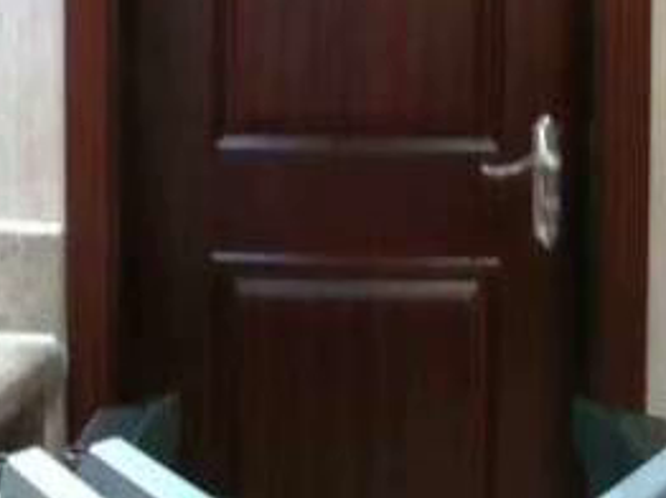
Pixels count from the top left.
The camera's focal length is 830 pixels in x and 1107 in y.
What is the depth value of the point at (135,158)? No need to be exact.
About 1.3 m.
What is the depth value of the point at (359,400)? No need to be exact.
About 1.3 m.
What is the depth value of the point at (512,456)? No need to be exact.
About 1.3 m.
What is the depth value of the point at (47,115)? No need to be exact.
About 1.2 m.
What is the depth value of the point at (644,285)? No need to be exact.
About 1.1 m.
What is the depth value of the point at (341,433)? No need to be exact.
About 1.3 m.
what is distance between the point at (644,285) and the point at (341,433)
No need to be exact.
The distance is about 0.5 m.
